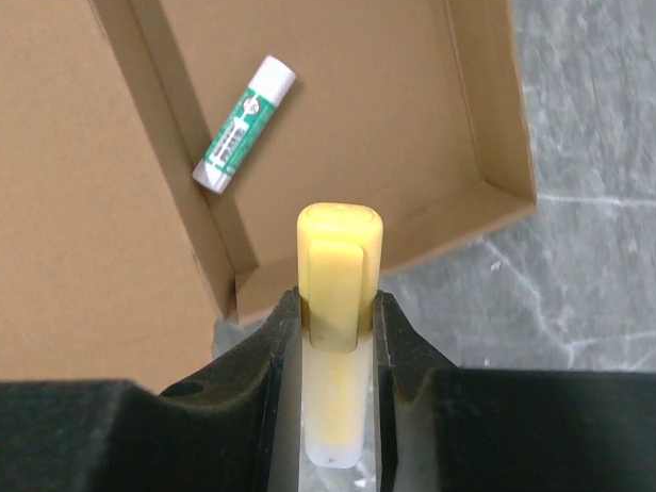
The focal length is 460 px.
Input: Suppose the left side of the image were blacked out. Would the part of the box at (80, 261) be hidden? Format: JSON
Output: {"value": "yes"}
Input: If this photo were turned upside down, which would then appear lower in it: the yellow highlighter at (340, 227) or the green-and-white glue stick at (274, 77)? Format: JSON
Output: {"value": "the green-and-white glue stick"}
